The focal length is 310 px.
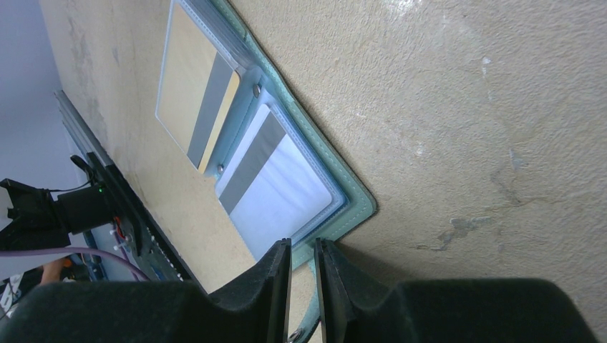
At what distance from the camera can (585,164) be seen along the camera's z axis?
0.246 ft

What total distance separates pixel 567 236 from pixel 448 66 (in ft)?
0.186

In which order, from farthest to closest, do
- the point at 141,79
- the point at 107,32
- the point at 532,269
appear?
the point at 107,32, the point at 141,79, the point at 532,269

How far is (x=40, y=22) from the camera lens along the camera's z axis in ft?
1.698

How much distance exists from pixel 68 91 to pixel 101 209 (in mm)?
244

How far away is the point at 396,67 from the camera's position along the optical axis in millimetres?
102

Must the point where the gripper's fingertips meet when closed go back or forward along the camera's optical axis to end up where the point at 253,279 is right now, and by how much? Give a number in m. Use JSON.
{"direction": "back", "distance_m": 0.055}

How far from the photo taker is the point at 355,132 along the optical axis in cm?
12.2

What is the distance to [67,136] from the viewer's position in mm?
658

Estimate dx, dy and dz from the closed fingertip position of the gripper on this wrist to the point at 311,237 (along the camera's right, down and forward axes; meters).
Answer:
(0.003, -0.006, 0.003)

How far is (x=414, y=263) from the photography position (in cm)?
12.0

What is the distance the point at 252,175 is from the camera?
0.537 ft

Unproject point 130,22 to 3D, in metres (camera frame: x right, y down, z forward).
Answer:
(-0.145, -0.124, 0.250)

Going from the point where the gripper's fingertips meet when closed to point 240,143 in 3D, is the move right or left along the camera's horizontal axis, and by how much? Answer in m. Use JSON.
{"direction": "left", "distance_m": 0.034}

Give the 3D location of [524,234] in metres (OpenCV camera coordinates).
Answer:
(0.063, 0.017, 0.089)

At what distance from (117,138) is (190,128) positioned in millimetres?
265

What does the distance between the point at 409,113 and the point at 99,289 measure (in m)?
0.096

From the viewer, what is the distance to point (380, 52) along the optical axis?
10.5 cm

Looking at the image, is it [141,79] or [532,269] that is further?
[141,79]

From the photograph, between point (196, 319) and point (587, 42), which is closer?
point (196, 319)

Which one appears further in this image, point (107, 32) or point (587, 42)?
point (107, 32)

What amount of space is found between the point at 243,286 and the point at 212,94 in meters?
0.104

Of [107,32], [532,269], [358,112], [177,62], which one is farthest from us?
[107,32]

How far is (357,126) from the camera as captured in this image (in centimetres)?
12.1

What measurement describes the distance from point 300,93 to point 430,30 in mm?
60

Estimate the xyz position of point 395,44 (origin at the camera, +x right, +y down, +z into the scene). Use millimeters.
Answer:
(28, -42, 100)

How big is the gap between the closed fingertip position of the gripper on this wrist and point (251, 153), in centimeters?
5.5
